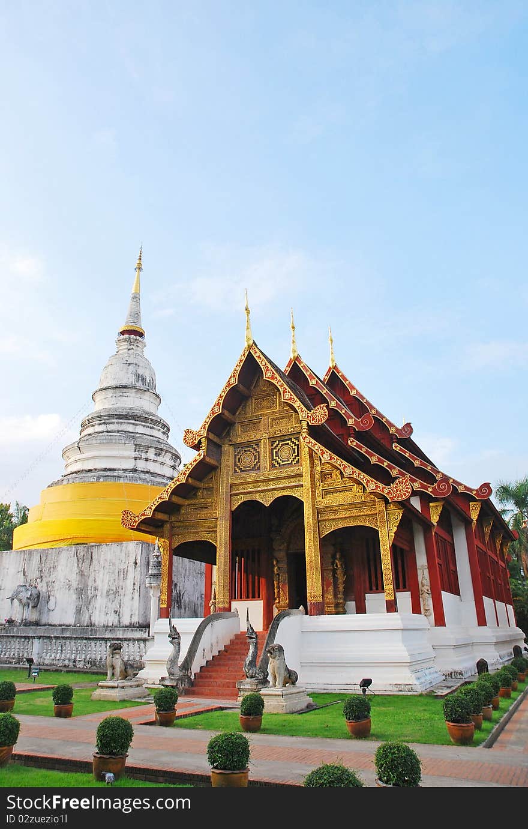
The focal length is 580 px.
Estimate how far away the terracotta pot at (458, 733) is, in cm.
633.6
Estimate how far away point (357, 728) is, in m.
6.754
